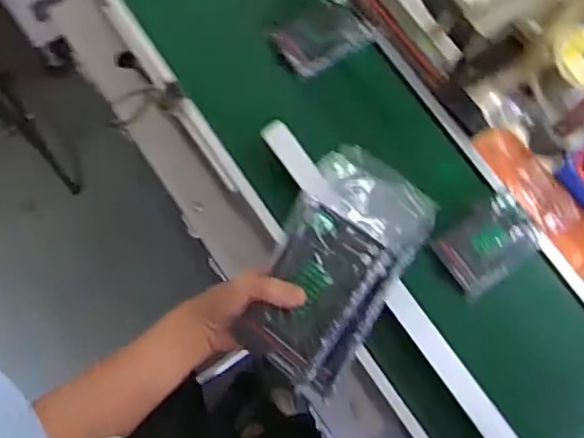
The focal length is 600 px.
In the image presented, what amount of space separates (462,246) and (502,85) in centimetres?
28.7

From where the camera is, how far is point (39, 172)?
156.5 cm

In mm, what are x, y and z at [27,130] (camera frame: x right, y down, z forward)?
(-633, -212, 1440)

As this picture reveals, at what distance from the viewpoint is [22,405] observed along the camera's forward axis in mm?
432

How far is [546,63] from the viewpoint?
0.864 m

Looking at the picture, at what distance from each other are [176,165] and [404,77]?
34.5 cm

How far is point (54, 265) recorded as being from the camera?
1590mm

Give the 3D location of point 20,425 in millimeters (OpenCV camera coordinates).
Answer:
(-189, 144, 418)

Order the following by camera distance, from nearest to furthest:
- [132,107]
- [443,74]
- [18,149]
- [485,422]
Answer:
[485,422] < [443,74] < [132,107] < [18,149]

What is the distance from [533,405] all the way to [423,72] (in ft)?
1.469

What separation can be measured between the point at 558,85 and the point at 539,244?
0.259 m

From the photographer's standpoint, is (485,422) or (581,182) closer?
(485,422)

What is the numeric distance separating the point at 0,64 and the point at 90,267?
0.553 meters

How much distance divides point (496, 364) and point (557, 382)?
0.074 metres

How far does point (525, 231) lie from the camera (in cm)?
78.1

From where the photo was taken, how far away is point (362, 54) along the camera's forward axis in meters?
0.854

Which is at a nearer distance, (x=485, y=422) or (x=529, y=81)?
(x=485, y=422)

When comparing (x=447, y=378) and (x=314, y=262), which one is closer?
(x=314, y=262)

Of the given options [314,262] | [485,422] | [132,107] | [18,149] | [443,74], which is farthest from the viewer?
[18,149]

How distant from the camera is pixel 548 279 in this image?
76.4 cm

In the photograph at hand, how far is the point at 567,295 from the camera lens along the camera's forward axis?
760mm

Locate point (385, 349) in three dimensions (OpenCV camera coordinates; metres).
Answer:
(0.112, 0.156, 0.719)

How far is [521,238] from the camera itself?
2.555 feet
